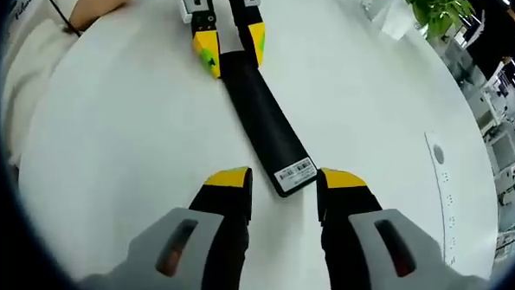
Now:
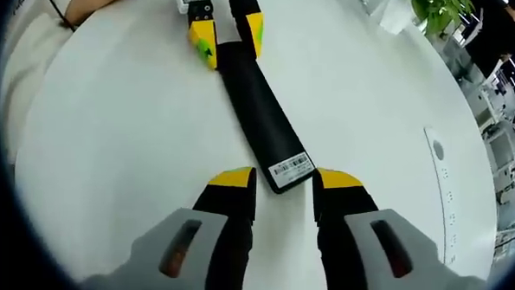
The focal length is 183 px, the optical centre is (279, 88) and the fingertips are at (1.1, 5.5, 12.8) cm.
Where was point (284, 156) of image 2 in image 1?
[289, 161]
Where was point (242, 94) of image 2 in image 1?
[247, 102]
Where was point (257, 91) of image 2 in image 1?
[261, 99]
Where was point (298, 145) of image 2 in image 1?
[301, 150]
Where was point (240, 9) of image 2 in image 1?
[242, 19]
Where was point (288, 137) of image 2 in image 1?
[292, 142]
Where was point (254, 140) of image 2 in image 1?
[259, 147]
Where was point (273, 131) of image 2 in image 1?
[277, 137]
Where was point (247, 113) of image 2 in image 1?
[251, 121]
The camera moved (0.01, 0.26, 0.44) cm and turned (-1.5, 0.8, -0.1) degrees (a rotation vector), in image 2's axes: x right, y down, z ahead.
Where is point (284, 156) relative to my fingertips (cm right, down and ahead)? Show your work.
Match in image 1: (289, 161)
Lens distortion: small
With the camera's turn undone = (289, 161) rotated by (1.5, -0.8, 0.1) degrees = (286, 155)
Disparity in x = 286 − 284 = 2 px, too small to triangulate
Estimated depth ≈ 12.5 cm
Right of the camera ≈ 0.4 cm
Down from the camera ≈ 4.9 cm
From the fingertips = (right, down, depth) − fingertips = (0.4, 4.9, 12.5) − (1.1, 5.5, 12.8) = (-0.7, -0.6, -0.3) cm
Between the fingers? yes
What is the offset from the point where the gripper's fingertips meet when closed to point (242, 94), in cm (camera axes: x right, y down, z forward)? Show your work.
Match in image 1: (247, 102)
Lens distortion: small
With the camera's turn undone = (247, 102) rotated by (1.5, -0.8, 0.1) degrees = (244, 97)
Disparity in y = 97 − 94 = 3 px, too small to triangulate
Estimated depth ≈ 15.1 cm
Right of the camera = (x − centre x) × depth ÷ focal length = (242 − 279) × 15.1 ÷ 183 = -3.1 cm
Down from the camera = (y − centre y) × depth ÷ focal length = (94 − 88) × 15.1 ÷ 183 = 0.5 cm
From the fingertips = (right, down, depth) − fingertips = (-3.1, 0.5, 15.1) − (1.1, 5.5, 12.8) = (-4.2, -5.0, 2.3) cm
Between the fingers? no
